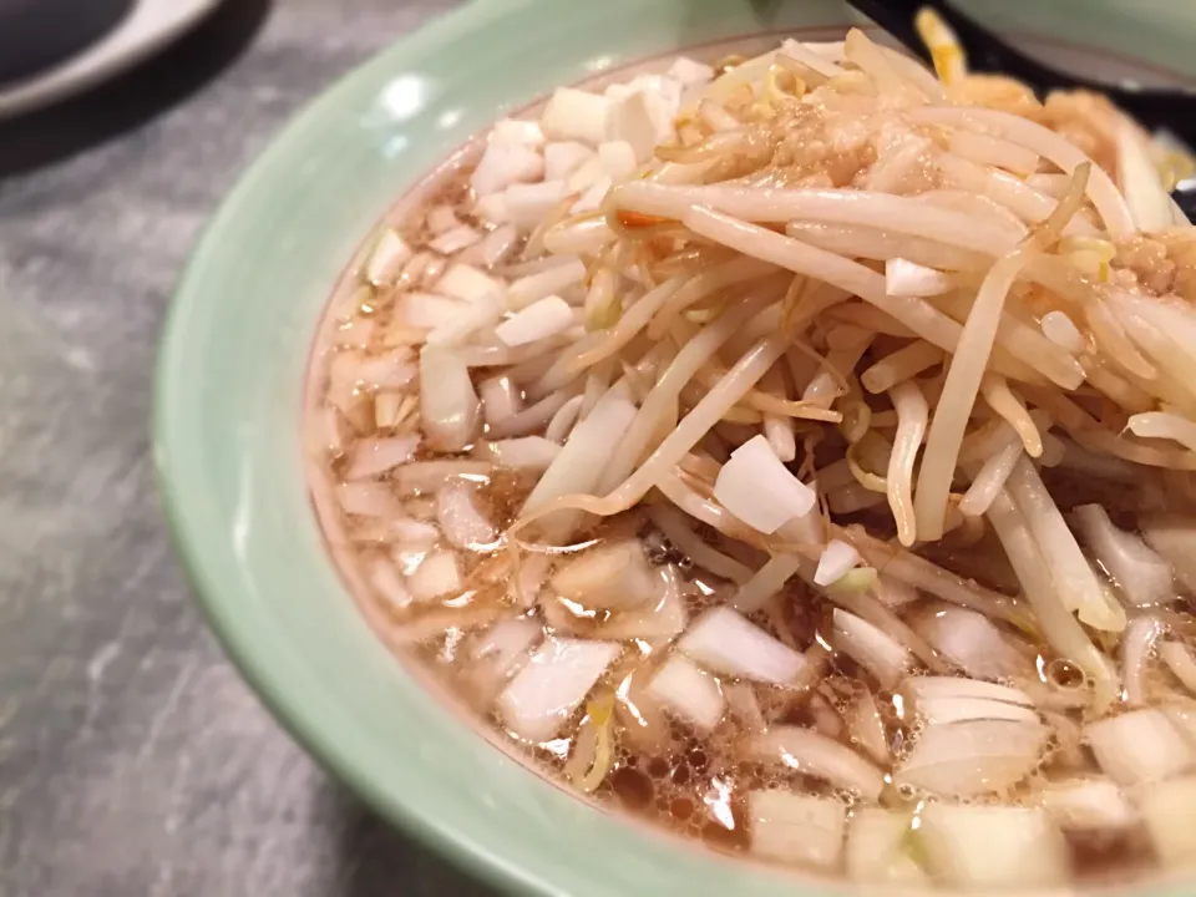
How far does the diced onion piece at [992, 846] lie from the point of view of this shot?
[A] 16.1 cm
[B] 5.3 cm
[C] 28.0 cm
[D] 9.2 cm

[A] 16.1 cm

